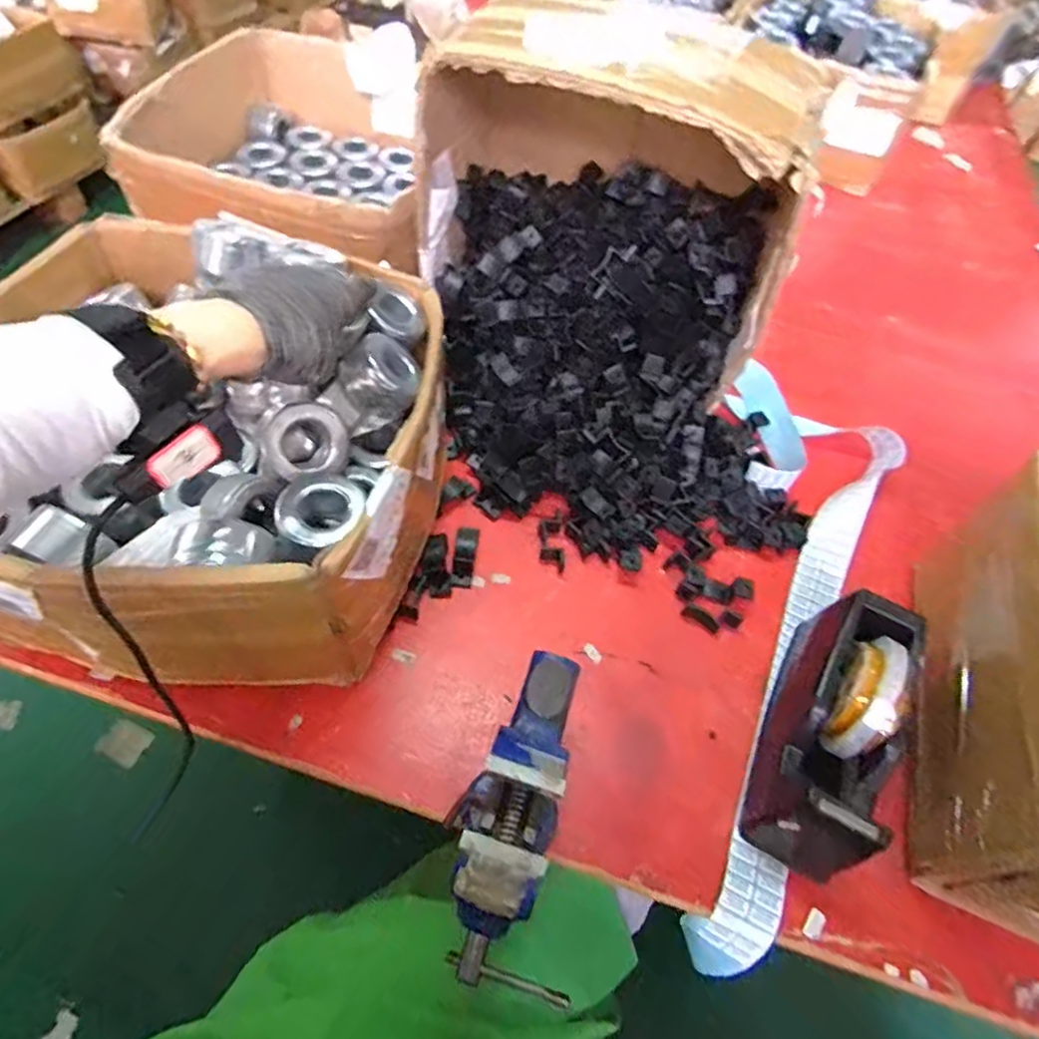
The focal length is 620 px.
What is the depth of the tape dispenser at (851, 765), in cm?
47.3
